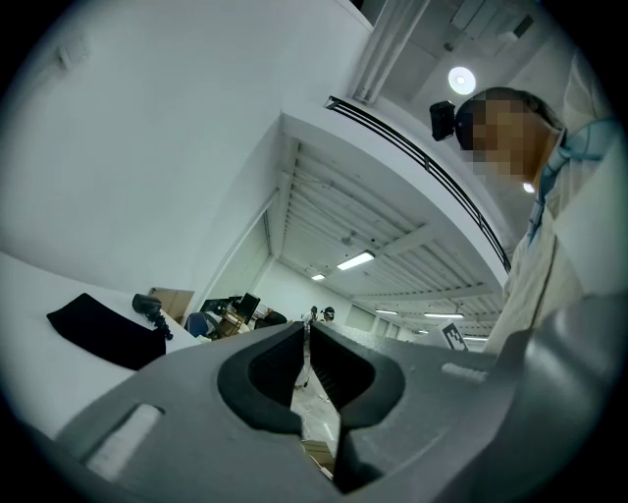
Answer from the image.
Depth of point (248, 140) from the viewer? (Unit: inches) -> 36.5
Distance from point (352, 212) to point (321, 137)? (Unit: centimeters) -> 119.3
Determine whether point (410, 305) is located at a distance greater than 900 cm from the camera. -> no
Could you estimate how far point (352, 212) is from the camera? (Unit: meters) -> 2.071
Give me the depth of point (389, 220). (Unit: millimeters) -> 1863
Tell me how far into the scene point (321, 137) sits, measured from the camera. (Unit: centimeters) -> 108.6
